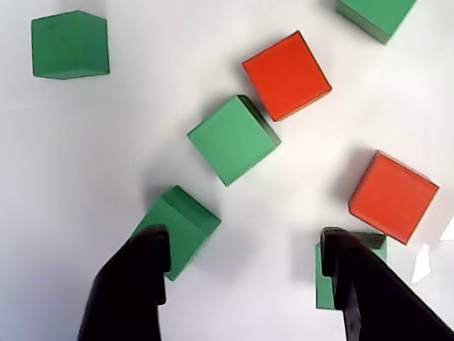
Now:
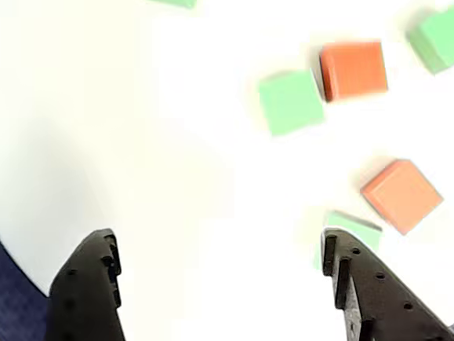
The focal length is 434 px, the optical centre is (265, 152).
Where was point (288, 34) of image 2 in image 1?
[218, 45]
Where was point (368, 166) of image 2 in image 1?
[357, 156]
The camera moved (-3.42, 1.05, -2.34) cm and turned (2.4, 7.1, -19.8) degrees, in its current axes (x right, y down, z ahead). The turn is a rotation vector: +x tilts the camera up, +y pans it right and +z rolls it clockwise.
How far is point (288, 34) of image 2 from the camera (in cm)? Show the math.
Match in image 1: (218, 45)
Lens distortion: too large to triangulate
Estimated depth ≈ 18.4 cm
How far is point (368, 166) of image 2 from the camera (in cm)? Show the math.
Match in image 1: (357, 156)
Lens distortion: small
Corrected for the turn = (357, 156) rotated by (-2.4, -7.1, 19.8) degrees = (293, 195)
Disparity in x = 293 - 368 = -75 px
Pixels from centre = 293 - 265 = 28 px
Depth = (focal length · move right - pixels from centre · move ahead) / disparity = (434 · (-3.42) - 28 · (-2.34)) / (-75) = (-1484.28 - (-65.52)) / (-75) = -1418.76 / (-75) = 18.9 cm
